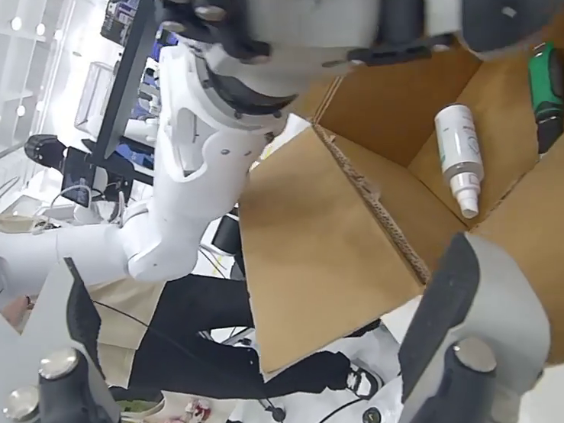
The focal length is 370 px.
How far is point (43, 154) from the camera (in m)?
1.584
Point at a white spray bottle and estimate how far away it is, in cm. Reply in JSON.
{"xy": [459, 153], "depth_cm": 39.3}
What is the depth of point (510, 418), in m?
0.074
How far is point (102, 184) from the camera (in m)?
1.586
